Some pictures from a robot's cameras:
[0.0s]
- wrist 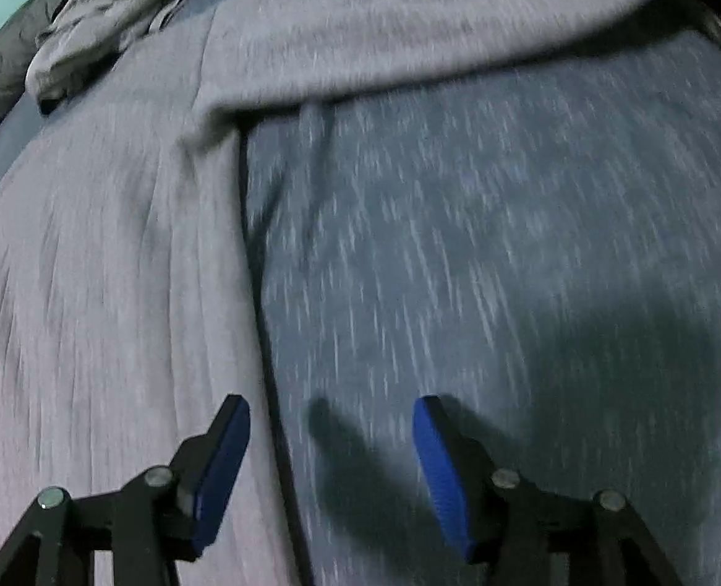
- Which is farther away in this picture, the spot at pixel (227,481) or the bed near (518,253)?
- the bed near (518,253)
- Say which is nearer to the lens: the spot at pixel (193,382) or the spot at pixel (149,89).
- the spot at pixel (193,382)
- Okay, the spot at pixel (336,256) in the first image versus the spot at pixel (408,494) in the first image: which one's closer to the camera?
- the spot at pixel (408,494) in the first image
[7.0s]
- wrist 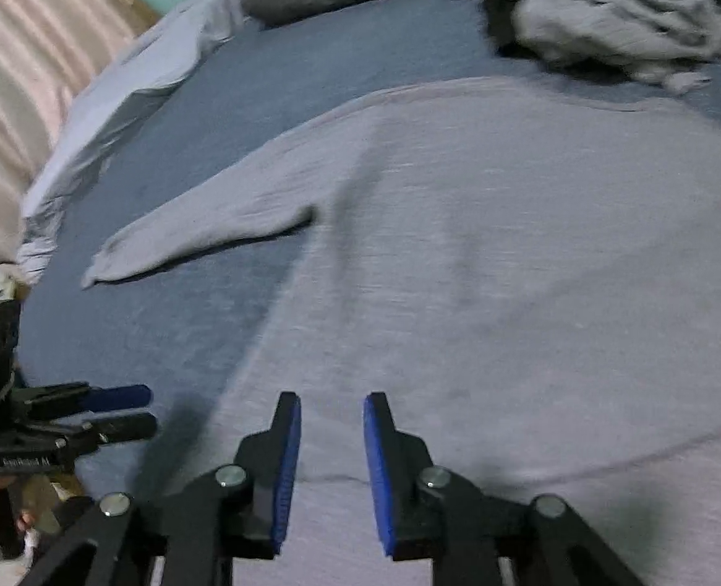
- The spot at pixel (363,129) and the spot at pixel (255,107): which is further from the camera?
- the spot at pixel (255,107)
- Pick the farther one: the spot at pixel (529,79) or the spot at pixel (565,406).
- the spot at pixel (529,79)
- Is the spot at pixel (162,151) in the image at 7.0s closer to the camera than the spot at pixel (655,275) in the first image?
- no
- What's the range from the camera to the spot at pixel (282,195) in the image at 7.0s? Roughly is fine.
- about 16 in
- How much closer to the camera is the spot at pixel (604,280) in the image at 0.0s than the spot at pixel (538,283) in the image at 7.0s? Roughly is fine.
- 5 in
